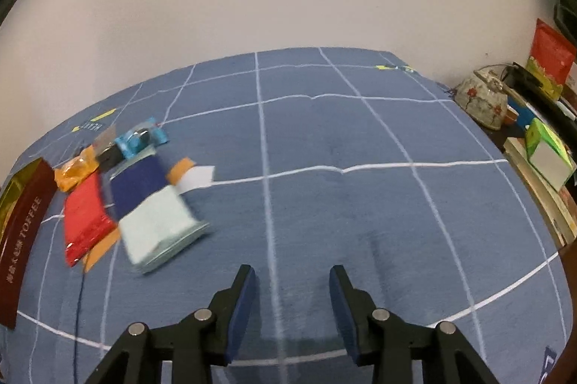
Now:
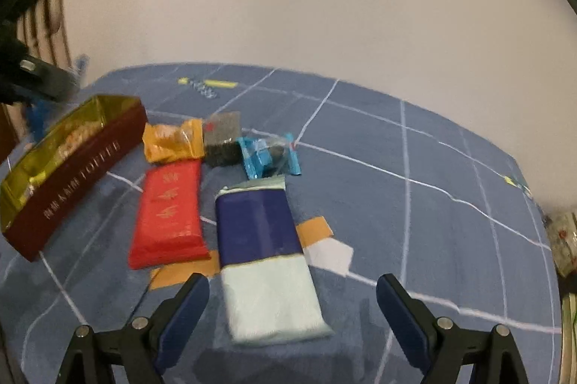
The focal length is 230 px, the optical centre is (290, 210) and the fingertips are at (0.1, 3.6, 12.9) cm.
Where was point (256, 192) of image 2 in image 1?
[132, 166]
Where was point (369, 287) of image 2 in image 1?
[234, 184]
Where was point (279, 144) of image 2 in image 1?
[143, 127]
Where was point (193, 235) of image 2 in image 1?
[100, 217]
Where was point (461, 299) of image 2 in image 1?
[341, 162]
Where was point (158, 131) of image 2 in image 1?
[63, 169]
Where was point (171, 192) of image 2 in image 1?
[81, 201]
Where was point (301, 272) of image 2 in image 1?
[168, 195]
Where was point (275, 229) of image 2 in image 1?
[149, 182]
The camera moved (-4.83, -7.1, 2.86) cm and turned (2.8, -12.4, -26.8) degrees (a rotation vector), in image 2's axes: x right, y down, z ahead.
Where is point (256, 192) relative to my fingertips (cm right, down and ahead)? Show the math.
Match in image 1: (132, 166)
Lens distortion: too large to triangulate
Depth by eye ~ 17.2 cm
Right of the camera = (x - centre x) * depth / focal length = (256 - 290) * 17.2 / 230 = -2.5 cm
Down from the camera = (y - centre y) * depth / focal length = (192 - 210) * 17.2 / 230 = -1.3 cm
Offset = (right, down, depth) - fingertips = (-2.5, -1.3, 17.2) - (0.1, 3.6, 12.9) = (-2.6, -4.9, 4.3) cm
Is that point where the fingertips would close? no
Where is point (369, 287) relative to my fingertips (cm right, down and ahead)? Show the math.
Match in image 1: (234, 184)
Lens distortion: small
Without the rotation = (234, 184) rotated by (-2.8, 12.4, 26.8) degrees = (298, 185)
Disparity in y = 185 - 287 = -102 px
Pixels from centre = 185 - 210 = -25 px
Depth = (focal length * move down - pixels from centre * move ahead) / disparity = (230 * (-7.1) - (-25) * 2.86) / (-102) = (-1633 - (-71.5)) / (-102) = -1561.5 / (-102) = 15.3 cm
Right of the camera ~ 5.7 cm
Down from the camera ~ 5.6 cm
Offset = (right, down, depth) - fingertips = (5.7, 5.6, 15.3) - (0.1, 3.6, 12.9) = (5.6, 2.0, 2.4) cm
Is that point where the fingertips would close? no
